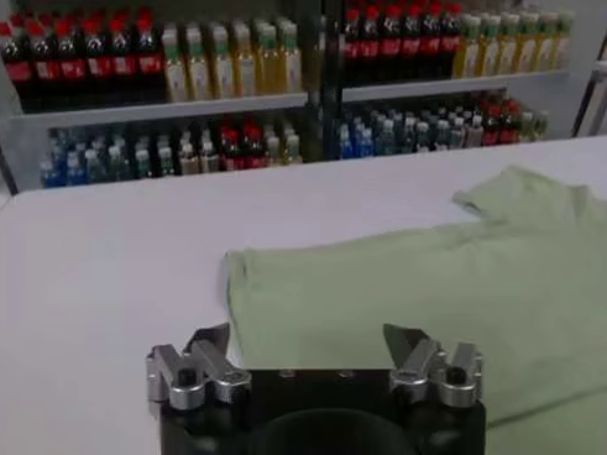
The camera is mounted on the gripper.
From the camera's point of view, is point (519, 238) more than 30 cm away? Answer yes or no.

Yes

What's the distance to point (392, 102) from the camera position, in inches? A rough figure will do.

Roughly 65 in from the viewpoint.

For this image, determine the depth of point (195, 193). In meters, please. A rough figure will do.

It's about 0.59 m away.

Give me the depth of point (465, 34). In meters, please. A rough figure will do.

Somewhere near 1.39 m.

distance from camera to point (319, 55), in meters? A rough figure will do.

Maybe 1.20 m.

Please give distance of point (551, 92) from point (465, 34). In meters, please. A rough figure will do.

About 0.49 m, straight-line.

